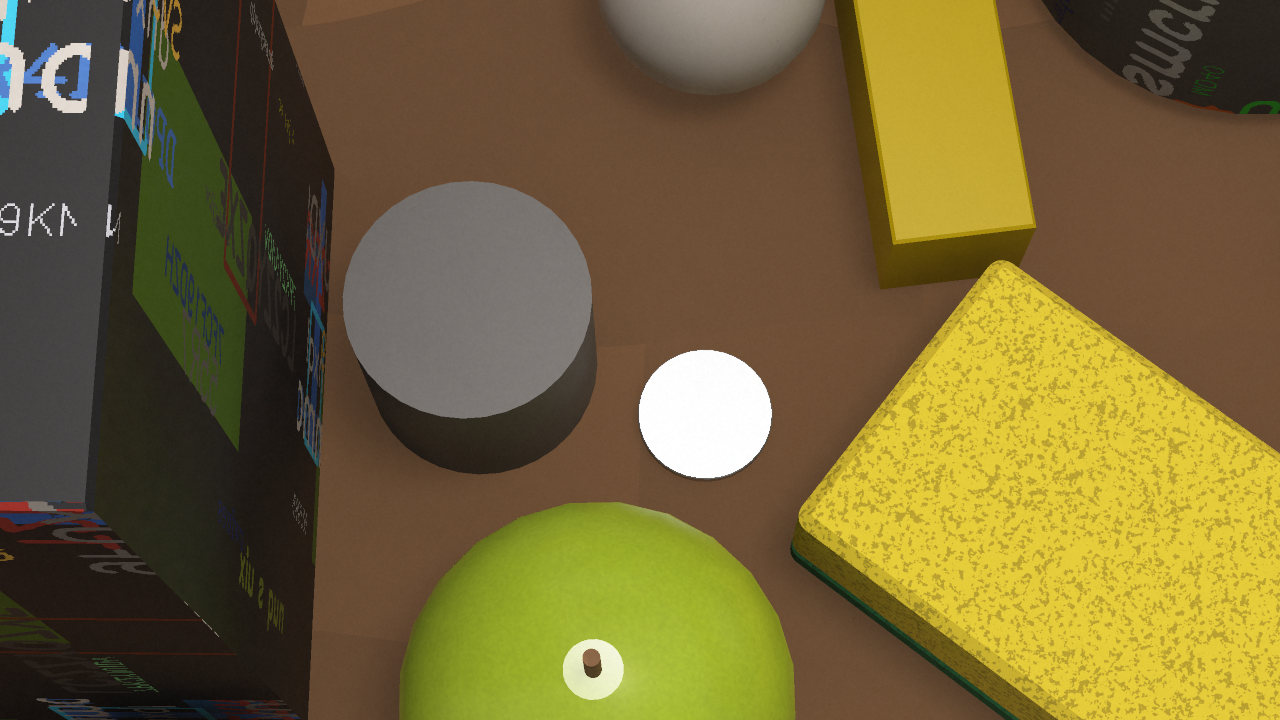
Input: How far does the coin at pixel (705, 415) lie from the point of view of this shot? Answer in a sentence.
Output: I'd estimate 40.7 centimetres.
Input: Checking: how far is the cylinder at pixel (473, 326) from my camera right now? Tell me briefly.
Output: Around 37.6 centimetres.
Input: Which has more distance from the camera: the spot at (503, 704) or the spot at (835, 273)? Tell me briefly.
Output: Probably the spot at (835, 273).
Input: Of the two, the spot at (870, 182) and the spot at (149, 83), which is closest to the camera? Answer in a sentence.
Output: It looks like the spot at (149, 83) is nearer.
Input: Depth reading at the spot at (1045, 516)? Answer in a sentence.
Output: The camera is 37.6 centimetres from the spot at (1045, 516).
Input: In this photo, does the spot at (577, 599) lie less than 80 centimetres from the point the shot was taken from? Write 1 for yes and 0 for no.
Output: 1
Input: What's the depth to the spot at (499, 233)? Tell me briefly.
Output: Maybe 38.1 centimetres.
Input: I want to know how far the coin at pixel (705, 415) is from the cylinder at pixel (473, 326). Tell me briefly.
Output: Looks like 5.1 centimetres.
